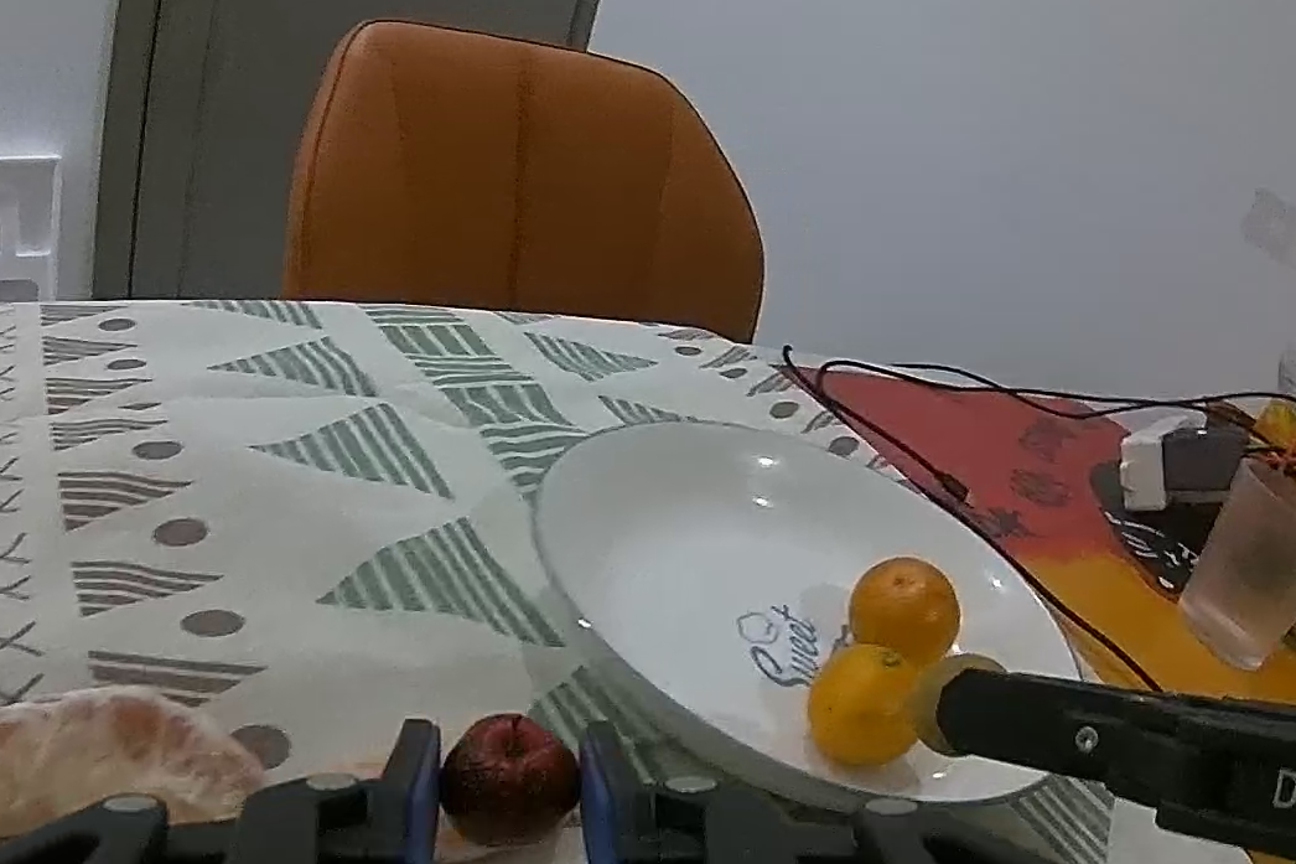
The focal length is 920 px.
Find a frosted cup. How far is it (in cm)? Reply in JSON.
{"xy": [1263, 567], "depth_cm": 37.9}
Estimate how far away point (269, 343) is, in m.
0.436
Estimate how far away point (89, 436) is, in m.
0.323
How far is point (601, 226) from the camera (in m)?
0.819
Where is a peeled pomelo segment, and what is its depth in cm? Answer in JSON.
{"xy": [98, 771], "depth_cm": 19.6}
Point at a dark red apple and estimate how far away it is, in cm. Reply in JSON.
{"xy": [513, 774], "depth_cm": 13.6}
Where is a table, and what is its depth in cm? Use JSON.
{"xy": [30, 492], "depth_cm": 28.9}
